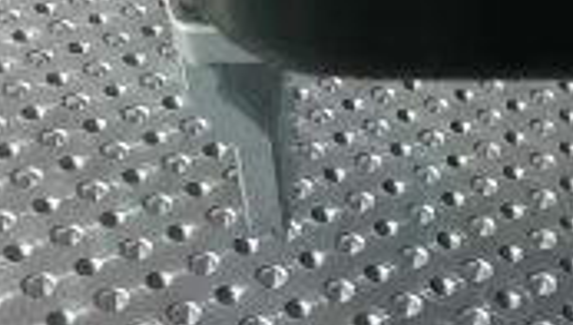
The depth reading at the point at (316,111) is 36.1 centimetres.
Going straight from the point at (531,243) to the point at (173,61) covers 14.6 centimetres.
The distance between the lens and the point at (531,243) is 32.1 centimetres.
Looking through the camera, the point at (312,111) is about 36.0 centimetres away.
